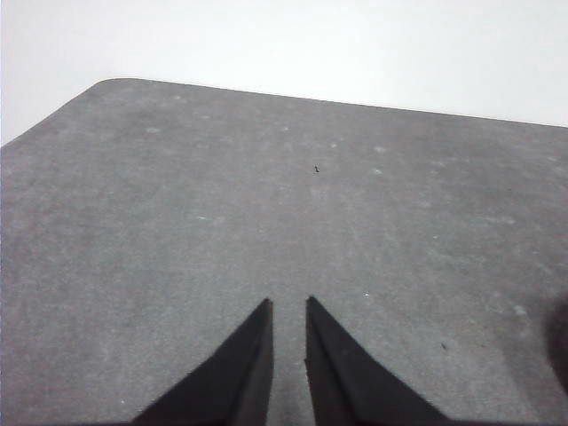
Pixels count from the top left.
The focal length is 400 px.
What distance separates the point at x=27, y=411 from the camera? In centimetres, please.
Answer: 20.6
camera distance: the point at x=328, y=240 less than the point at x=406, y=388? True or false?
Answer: false
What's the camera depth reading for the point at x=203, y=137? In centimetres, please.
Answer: 52.3
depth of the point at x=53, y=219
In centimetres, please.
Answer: 34.5
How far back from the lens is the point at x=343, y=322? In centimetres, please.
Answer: 28.3
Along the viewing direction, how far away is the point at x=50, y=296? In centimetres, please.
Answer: 27.2
